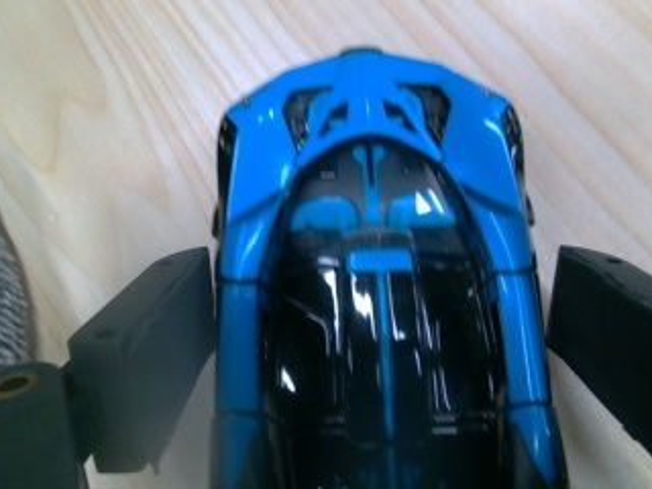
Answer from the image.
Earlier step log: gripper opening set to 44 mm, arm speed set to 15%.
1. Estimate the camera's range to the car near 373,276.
6.9cm
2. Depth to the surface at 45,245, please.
12.0cm
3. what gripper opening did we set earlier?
The gripper opening was set to 44 mm.
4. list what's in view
A blue and black toy car, two dark gripper fingers, a light wood-grain surface and part of a grey textured item at the left edge.
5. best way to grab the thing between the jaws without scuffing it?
Grip its sides gently.
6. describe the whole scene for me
A shiny blue and black toy car sits on a light wood-grain surface, seen from above. Dark gripper fingers are on either side of it. A bit of something grey and textured shows at the left edge.
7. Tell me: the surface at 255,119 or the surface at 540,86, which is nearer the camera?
the surface at 255,119
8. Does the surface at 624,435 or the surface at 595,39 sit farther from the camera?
the surface at 595,39
